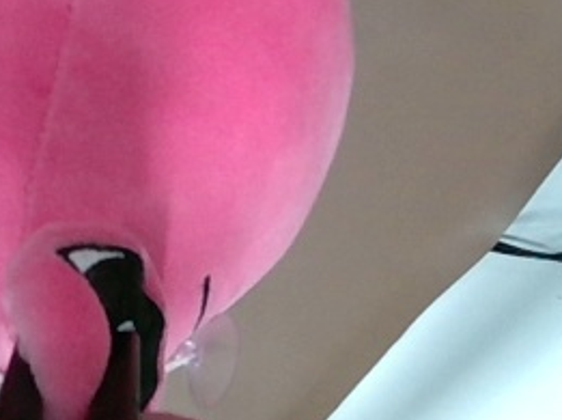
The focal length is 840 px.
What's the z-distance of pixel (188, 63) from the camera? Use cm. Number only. 16.4
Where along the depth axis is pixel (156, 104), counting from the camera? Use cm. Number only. 16.1
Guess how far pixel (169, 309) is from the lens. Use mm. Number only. 167
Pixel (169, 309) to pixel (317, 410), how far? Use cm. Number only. 108.1
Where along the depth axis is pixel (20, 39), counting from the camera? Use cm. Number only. 15.6
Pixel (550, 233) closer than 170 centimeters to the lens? Yes
